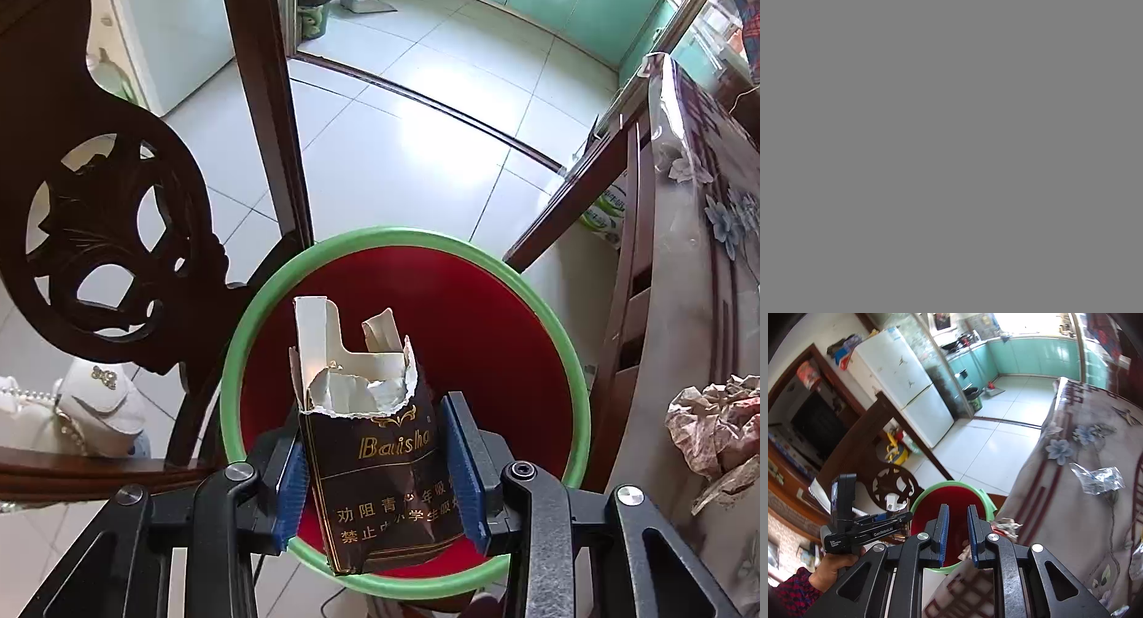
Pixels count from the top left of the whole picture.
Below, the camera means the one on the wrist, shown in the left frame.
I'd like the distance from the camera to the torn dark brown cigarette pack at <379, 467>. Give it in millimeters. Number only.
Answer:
96
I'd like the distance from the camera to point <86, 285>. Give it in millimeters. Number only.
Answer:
201
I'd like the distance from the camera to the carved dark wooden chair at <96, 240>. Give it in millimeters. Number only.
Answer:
182
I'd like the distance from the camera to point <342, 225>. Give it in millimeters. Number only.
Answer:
1029
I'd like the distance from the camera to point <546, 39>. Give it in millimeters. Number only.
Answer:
1709
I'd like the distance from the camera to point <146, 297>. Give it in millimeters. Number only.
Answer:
241
